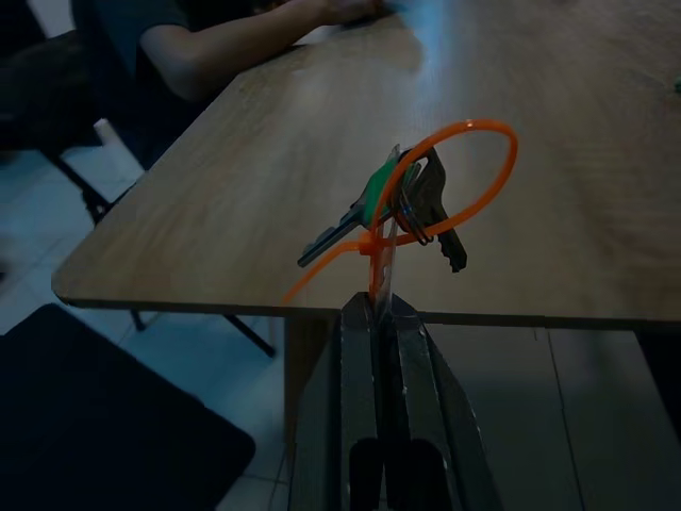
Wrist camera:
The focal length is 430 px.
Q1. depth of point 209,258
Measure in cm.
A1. Depth: 27.5 cm.

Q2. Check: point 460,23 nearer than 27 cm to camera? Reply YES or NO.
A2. NO

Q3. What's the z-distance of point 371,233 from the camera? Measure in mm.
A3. That's 101 mm.

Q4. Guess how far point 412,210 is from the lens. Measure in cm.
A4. Estimated at 9.9 cm.

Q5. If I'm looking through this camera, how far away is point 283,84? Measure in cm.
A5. Its depth is about 51.4 cm.

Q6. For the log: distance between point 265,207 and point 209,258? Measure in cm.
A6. Looks like 6.1 cm.

